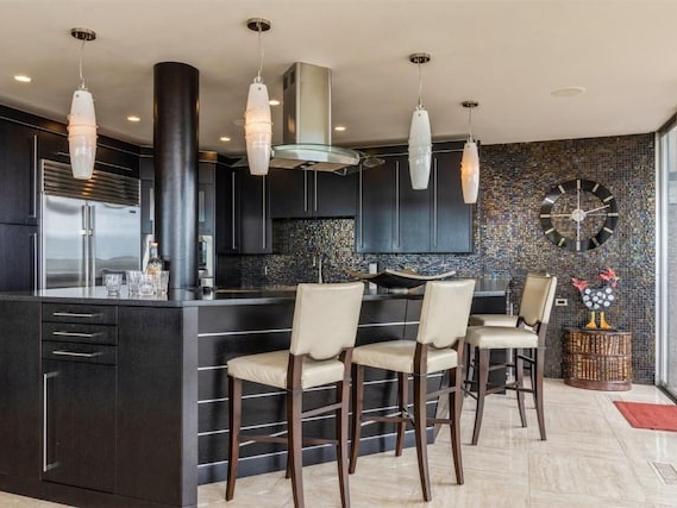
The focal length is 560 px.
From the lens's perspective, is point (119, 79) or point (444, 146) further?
point (444, 146)

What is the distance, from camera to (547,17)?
2.90 metres

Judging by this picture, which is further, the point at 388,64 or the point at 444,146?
the point at 444,146

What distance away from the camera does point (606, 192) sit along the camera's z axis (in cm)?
571

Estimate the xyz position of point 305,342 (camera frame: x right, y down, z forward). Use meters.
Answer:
(-0.15, 0.39, 2.49)

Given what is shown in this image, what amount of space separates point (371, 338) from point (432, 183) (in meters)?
2.89

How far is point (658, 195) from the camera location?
556 centimetres

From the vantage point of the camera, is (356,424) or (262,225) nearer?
(356,424)

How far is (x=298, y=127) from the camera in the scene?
3591mm

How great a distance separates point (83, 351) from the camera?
8.99ft

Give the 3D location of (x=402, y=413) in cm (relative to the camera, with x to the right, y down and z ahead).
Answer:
(37, 91, 320)

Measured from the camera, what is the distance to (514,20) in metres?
2.94

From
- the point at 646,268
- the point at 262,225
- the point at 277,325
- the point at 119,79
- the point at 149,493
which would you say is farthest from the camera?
the point at 262,225

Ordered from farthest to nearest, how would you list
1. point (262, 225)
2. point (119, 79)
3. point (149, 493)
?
1. point (262, 225)
2. point (119, 79)
3. point (149, 493)

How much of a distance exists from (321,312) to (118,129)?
3742mm

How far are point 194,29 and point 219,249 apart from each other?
3.73 metres

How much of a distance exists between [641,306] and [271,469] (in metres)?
4.26

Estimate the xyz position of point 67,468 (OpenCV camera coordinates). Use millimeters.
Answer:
(-1337, 1055, 2746)

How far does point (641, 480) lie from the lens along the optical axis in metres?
3.09

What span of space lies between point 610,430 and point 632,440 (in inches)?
9.4

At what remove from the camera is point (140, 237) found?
19.3ft

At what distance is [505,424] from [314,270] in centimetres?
315

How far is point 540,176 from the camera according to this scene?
19.5 feet
